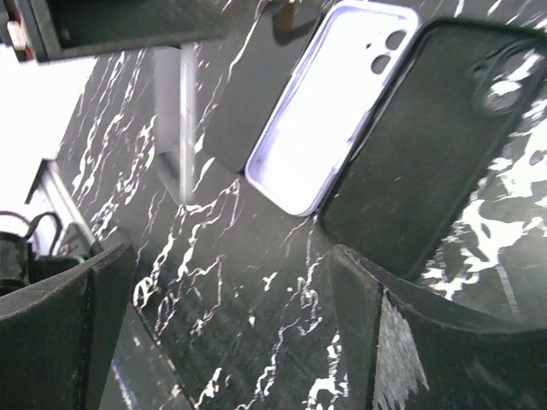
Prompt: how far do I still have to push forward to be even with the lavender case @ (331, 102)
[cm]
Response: 14.6 cm.

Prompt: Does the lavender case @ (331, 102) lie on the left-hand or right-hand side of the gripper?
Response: Right.

